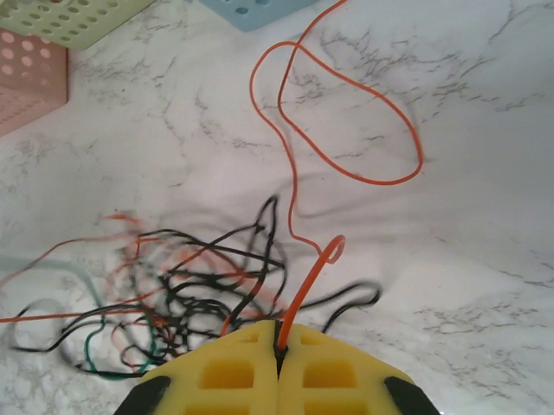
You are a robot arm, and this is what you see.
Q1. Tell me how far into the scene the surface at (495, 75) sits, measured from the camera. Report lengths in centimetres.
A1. about 15.2cm

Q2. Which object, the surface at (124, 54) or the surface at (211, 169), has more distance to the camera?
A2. the surface at (124, 54)

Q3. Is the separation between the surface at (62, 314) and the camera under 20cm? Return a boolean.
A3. false

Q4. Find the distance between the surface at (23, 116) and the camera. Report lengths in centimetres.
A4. about 36.7cm

